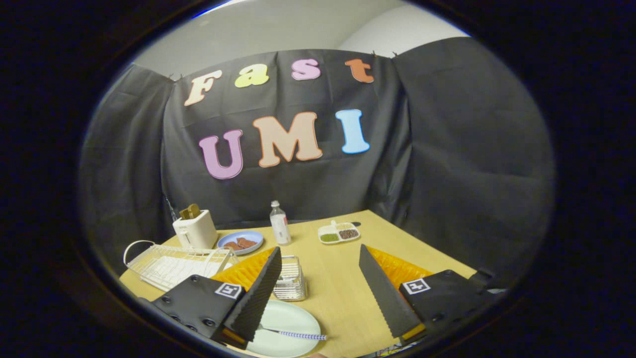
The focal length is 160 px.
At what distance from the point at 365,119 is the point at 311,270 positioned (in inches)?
37.32

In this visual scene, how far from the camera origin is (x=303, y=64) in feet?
2.63

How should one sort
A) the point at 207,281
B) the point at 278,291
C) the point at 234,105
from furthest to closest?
the point at 234,105, the point at 278,291, the point at 207,281

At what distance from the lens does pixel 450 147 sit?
61.7 centimetres

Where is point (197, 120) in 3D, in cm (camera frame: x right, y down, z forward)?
(-82.0, -48.7, 74.2)

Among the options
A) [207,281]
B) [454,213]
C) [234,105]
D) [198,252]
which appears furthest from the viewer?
[234,105]

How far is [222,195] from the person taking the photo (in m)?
0.88

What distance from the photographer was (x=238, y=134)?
82.4 cm

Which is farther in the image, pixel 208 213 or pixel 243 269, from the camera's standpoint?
pixel 208 213

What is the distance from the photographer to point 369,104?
899mm

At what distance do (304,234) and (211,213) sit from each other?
699 mm

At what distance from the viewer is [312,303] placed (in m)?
0.28

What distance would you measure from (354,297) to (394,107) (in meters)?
1.10

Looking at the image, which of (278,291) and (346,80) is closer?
(278,291)

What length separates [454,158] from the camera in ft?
1.98

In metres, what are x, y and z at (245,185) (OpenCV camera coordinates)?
(-0.464, 0.001, 0.897)

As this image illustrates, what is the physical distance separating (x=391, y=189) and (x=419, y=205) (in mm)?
213

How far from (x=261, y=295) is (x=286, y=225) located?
0.53 meters

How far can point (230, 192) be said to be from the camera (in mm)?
889

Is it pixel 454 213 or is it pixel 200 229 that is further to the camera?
pixel 454 213

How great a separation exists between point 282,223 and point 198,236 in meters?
0.35

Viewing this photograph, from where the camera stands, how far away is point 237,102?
782 millimetres

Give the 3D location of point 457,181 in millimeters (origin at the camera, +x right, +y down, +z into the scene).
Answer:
(665, -21, 599)
